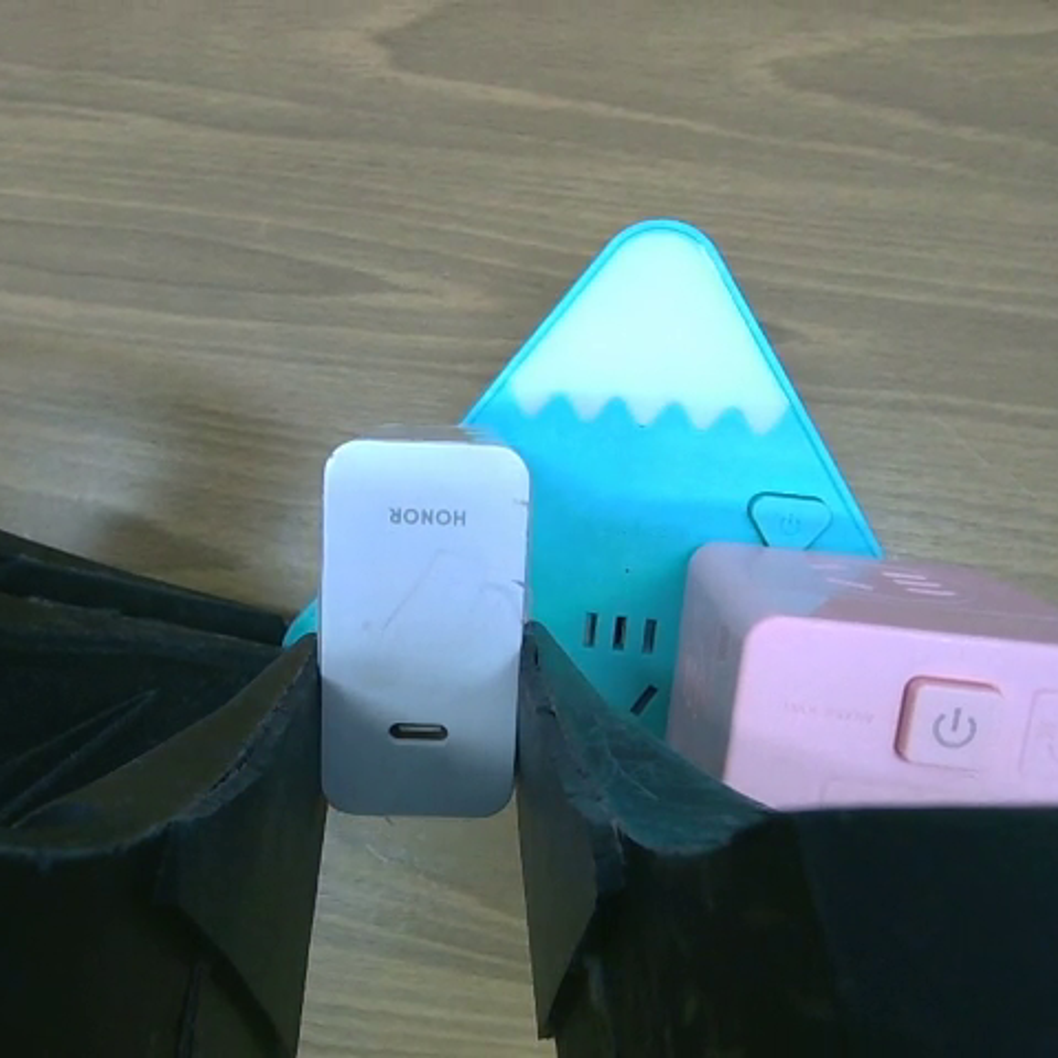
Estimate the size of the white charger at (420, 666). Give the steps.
Actual size ≈ 5.5 cm
Edges: (415, 814), (429, 433)
Size in pixels = √((429 − 415)² + (814 − 433)²) = 381 px
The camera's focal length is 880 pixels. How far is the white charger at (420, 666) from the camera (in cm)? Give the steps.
Distance from the camera = focal length × actual size / size in pixels = 880 × 5.5 / 381 = 12.7 cm
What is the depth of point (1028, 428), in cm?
21.4
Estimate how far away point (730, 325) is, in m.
0.173
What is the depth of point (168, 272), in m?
0.242
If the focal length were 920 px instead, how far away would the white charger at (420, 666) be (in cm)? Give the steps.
Distance from the camera = focal length × actual size / size in pixels = 920 × 5.5 / 381 = 13.3 cm
